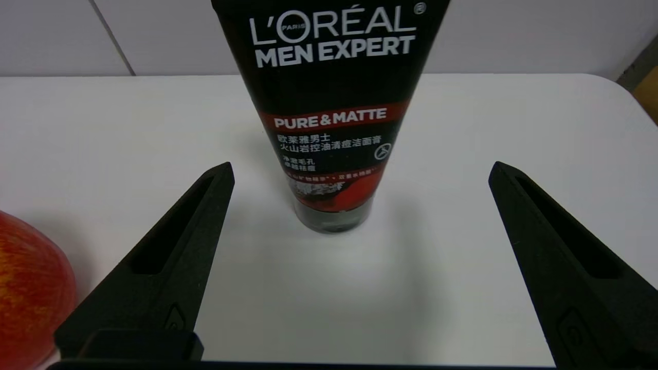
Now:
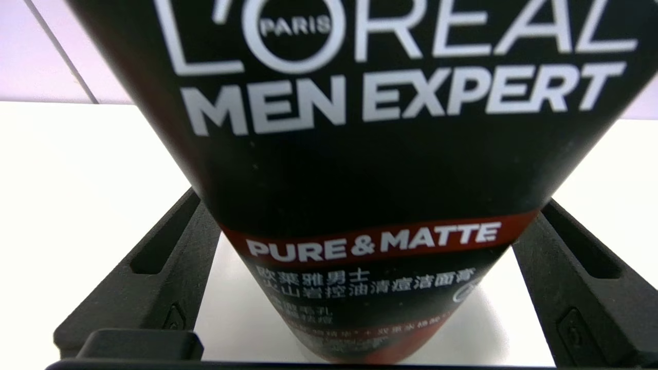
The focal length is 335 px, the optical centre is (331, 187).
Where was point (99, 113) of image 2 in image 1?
[140, 86]
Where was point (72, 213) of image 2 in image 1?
[136, 156]
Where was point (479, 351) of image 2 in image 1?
[414, 224]
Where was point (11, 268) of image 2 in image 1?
[105, 191]
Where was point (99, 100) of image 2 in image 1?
[136, 73]
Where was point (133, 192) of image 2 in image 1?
[176, 141]
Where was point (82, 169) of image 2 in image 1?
[136, 127]
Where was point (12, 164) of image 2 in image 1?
[86, 125]
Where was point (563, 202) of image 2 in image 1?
hidden
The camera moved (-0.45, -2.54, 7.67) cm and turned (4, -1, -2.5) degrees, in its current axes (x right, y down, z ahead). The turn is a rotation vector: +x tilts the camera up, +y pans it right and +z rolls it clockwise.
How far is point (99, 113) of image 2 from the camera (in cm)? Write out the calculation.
Same point in image 1: (140, 86)
Lens distortion: small
With the camera's turn undone = (140, 86) rotated by (-4, 1, 2.5) degrees = (155, 104)
Parallax in x = 155 - 99 = 56 px
Pixels from centre = 155 - 331 = -176 px
Depth = (focal length · move right - pixels from centre · move ahead) / parallax = (335 · (-0.45) - (-176) · 7.67) / 56 = (-150.75 - (-1349.92)) / 56 = 1199.17 / 56 = 21.4 cm
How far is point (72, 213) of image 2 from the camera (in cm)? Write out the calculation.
Same point in image 1: (136, 156)
Lens distortion: small
With the camera's turn undone = (136, 156) rotated by (-4, 1, 2.5) degrees = (146, 171)
Parallax in x = 146 - 72 = 74 px
Pixels from centre = 146 - 331 = -185 px
Depth = (focal length · move right - pixels from centre · move ahead) / parallax = (335 · (-0.45) - (-185) · 7.67) / 74 = (-150.75 - (-1418.95)) / 74 = 1268.2 / 74 = 17.1 cm
